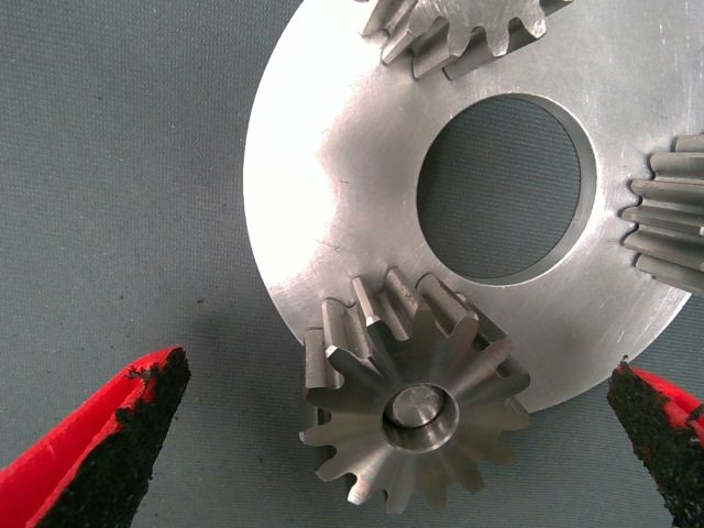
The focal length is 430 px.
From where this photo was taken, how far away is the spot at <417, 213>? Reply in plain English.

The camera sees the spot at <417, 213> at a depth of 112 millimeters.

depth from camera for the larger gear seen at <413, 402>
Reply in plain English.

From the viewpoint of this photo, the larger gear seen at <413, 402> is 94 millimeters away.

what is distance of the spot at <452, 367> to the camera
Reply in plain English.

The photo places the spot at <452, 367> at a depth of 87 millimeters.

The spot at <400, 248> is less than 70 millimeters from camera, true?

Nope.

